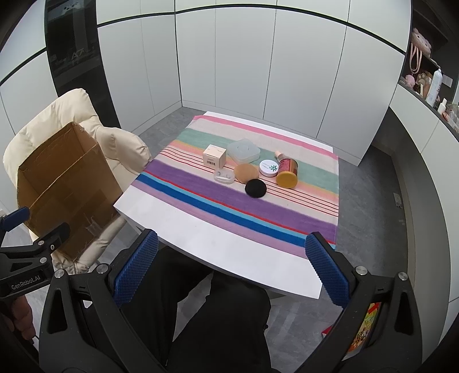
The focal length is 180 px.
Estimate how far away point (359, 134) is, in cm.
103.2
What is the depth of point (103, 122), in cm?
100.3
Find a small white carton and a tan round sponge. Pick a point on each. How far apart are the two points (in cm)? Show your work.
Small white carton: pixel (214, 156), depth ≈ 45.8 cm
Tan round sponge: pixel (246, 173), depth ≈ 47.1 cm
Difference across the image ≈ 9.3 cm
Depth difference = 47.1 - 45.8 = 1.3 cm
Distance = sqrt(difference across the image^2 + depth difference^2) = sqrt(9.3^2 + 1.3^2) = 9.4 cm
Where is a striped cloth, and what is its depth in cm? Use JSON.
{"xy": [258, 207], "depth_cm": 42.0}
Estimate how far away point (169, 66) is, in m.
1.310
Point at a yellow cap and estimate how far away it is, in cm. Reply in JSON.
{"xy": [287, 174], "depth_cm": 42.6}
